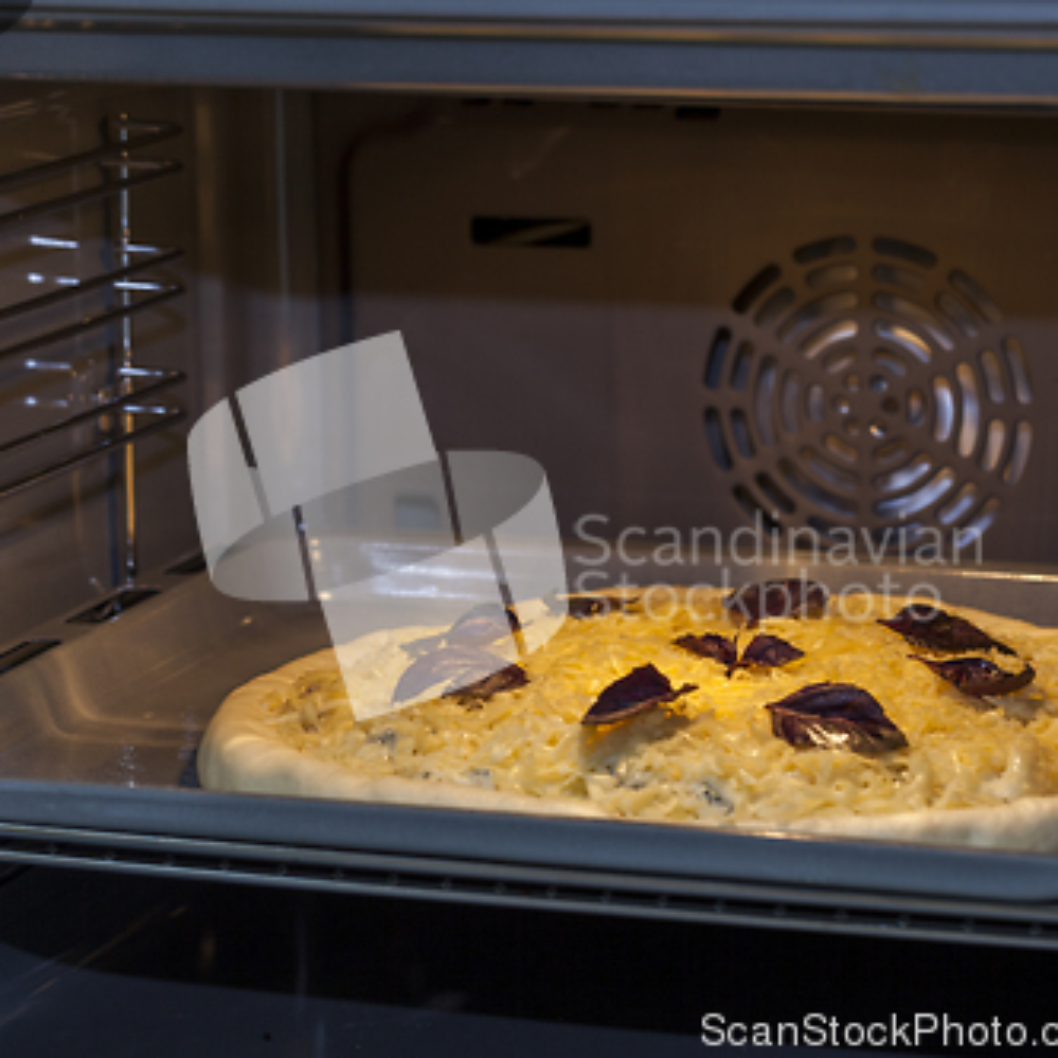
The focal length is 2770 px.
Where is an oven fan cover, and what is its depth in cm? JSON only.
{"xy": [868, 395], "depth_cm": 104.4}
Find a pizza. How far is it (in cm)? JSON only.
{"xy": [751, 725], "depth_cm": 88.4}
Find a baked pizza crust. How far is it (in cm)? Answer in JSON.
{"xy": [970, 827], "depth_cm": 82.8}
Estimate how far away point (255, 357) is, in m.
1.12
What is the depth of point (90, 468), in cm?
104.6
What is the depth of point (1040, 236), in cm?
101.9
